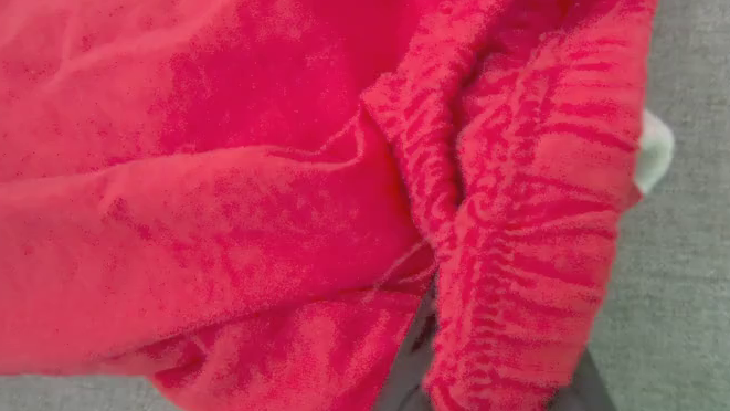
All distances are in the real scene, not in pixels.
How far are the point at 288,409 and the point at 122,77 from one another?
9.3 centimetres

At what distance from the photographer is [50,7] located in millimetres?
175

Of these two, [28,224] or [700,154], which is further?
[28,224]

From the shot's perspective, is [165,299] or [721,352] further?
[165,299]

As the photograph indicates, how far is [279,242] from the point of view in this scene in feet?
0.405

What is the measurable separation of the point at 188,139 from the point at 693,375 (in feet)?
0.417

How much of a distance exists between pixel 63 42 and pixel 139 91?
40 mm

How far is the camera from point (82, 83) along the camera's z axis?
16.0cm

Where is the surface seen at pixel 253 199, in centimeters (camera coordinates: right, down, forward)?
(-2.3, -0.1, 12.4)

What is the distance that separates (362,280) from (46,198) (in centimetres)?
8.3

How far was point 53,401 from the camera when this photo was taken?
0.515 feet

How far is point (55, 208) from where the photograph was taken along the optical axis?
146mm

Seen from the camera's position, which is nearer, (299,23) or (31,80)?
(299,23)

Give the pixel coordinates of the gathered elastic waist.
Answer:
(530, 168)

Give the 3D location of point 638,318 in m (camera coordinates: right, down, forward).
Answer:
(0.056, 0.024, 0.104)

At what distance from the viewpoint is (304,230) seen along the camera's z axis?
0.397ft

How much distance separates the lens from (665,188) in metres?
0.107

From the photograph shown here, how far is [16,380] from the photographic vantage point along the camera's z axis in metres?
0.163
